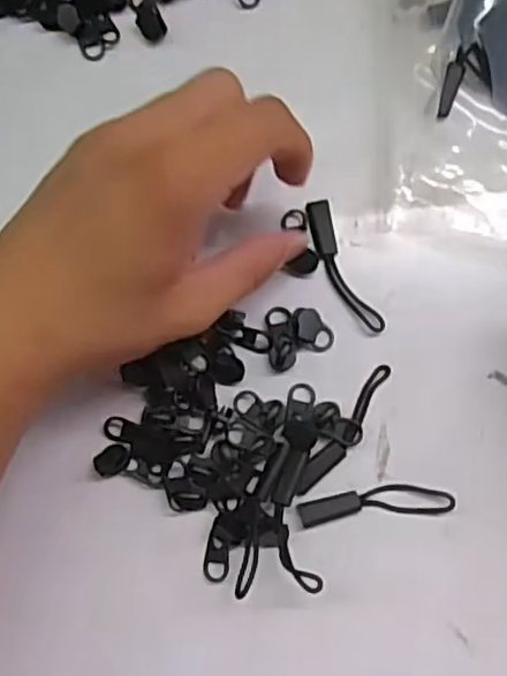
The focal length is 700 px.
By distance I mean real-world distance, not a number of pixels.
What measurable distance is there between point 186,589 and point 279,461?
0.201 ft

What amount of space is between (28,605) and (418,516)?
6.16 inches

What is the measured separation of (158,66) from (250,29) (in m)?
0.044

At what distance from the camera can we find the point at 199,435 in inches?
10.89

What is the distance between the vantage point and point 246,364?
0.282 meters

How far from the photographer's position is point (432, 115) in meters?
0.296

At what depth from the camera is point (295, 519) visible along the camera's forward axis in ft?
0.898

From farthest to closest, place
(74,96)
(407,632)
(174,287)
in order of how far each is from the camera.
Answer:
(74,96), (407,632), (174,287)

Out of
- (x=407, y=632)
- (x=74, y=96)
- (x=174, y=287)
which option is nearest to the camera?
(x=174, y=287)

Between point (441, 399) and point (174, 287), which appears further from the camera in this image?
point (441, 399)

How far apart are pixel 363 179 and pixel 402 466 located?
0.393 ft

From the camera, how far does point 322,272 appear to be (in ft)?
0.948

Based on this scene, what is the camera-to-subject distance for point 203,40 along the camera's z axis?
30.2cm

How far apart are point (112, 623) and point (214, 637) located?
0.132ft

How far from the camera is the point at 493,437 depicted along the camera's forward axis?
28.2 cm

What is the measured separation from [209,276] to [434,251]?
0.348 ft

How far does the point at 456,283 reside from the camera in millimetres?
288

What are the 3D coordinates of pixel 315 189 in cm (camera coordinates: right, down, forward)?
(2.6, -6.3, 29.2)

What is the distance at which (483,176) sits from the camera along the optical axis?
0.295 m

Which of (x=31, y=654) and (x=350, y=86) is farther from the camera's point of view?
(x=350, y=86)

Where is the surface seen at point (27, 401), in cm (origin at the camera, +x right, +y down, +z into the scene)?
(-7.3, 2.0, 22.4)

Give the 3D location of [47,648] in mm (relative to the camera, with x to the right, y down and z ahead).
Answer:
(-79, 119, 272)

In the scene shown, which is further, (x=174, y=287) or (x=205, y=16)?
(x=205, y=16)
